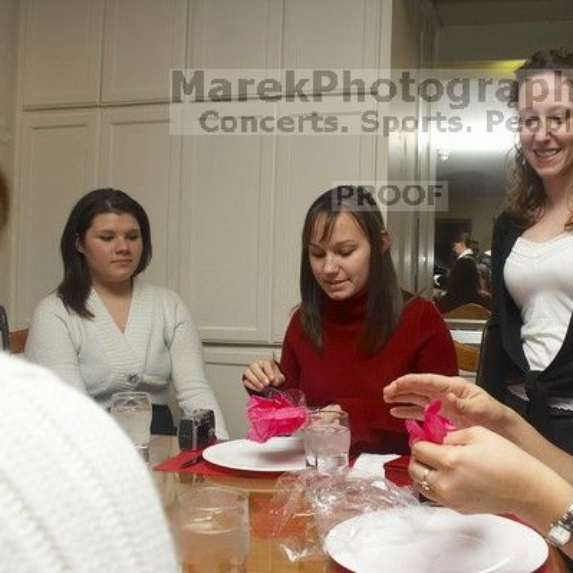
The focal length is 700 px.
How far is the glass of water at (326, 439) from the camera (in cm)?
116.2
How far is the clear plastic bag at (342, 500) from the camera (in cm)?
102.0
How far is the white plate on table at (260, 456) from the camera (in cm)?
133.7
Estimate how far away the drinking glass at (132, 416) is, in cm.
127.7
